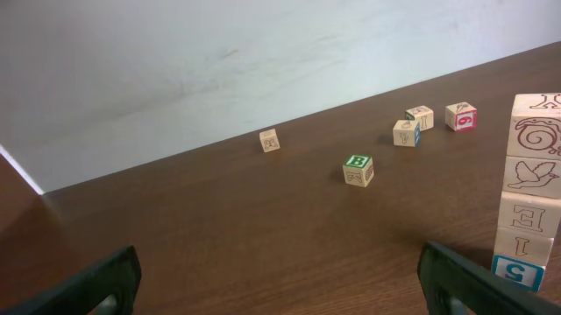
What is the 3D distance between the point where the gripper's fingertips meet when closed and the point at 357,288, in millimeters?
202

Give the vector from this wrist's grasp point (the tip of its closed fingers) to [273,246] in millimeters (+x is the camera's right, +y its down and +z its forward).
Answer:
(-8, 70, 240)

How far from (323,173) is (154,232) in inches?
10.48

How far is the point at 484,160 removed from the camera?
14.22 inches

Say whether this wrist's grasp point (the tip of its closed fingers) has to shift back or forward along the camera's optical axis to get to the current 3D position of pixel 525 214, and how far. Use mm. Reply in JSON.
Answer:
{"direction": "forward", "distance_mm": 95}

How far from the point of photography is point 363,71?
59.7 cm

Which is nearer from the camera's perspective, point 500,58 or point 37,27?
point 37,27

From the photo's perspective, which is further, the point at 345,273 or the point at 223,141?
the point at 223,141

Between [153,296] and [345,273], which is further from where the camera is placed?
[153,296]

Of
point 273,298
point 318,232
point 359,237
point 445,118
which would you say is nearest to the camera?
point 273,298

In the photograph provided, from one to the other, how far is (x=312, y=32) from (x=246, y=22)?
127 millimetres

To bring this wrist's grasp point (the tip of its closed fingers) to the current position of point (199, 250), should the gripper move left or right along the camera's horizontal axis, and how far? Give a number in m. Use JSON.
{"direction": "left", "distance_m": 0.103}

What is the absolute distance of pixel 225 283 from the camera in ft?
1.01

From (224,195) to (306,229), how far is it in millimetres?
165

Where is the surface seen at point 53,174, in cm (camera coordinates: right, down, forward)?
(-51.5, 3.7, 63.5)

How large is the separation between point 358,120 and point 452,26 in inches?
10.95

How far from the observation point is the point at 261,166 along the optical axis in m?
0.50

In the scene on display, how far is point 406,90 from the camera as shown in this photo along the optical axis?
605 mm

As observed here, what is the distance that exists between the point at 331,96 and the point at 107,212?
19.39 inches

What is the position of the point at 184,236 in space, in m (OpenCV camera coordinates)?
(-0.134, 0.109, 0.393)

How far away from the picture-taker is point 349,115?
57.5cm

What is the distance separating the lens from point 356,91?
24.30 inches

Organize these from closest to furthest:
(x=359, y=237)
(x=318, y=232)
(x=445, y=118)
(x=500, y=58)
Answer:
1. (x=359, y=237)
2. (x=318, y=232)
3. (x=445, y=118)
4. (x=500, y=58)

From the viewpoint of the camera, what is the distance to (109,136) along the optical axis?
1.986 ft

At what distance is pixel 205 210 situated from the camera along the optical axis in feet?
1.42

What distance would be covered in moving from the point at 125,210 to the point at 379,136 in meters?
0.46

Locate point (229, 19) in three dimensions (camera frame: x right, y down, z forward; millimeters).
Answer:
(-96, -256, 523)
